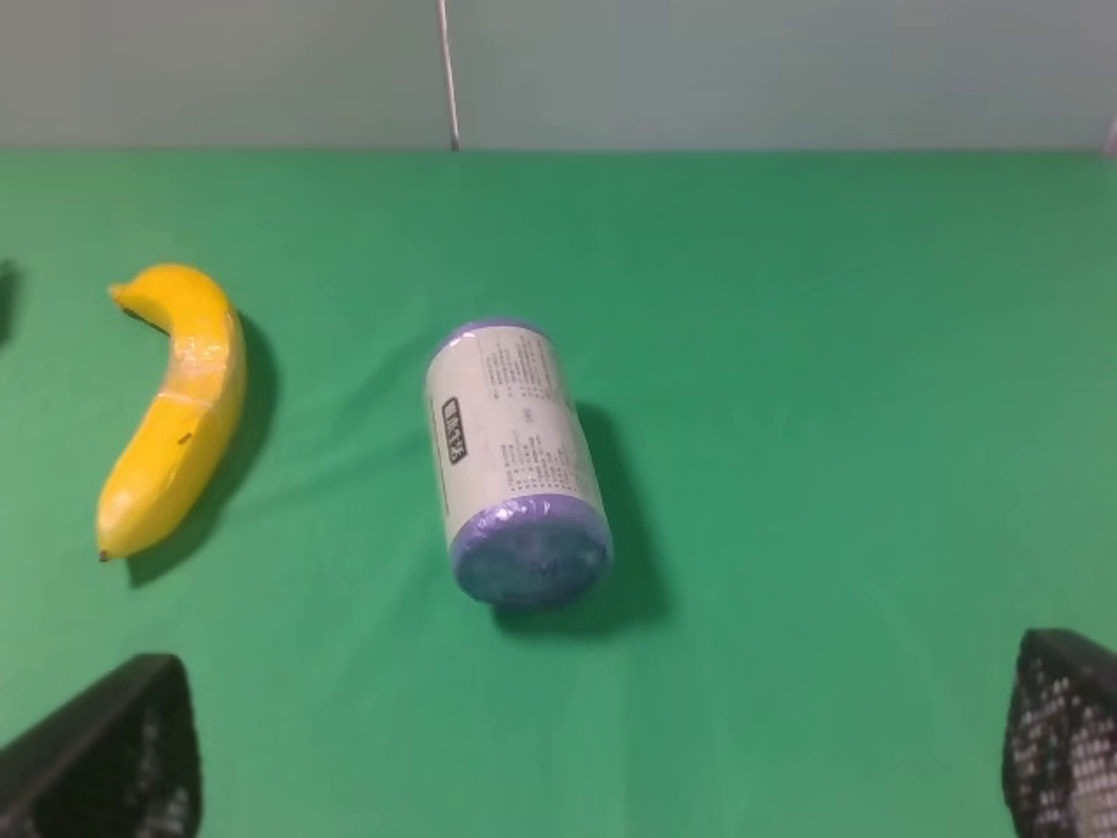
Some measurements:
Based on this photo, what's the distance between the roll at (x=529, y=540) and the banana at (x=171, y=454), in meters?
0.165
Teleop here, how wide is the roll so I can set the jaws, in meters?
0.060
What's the depth to the roll, in meters?
0.391
How long is the roll, in meters?
0.126
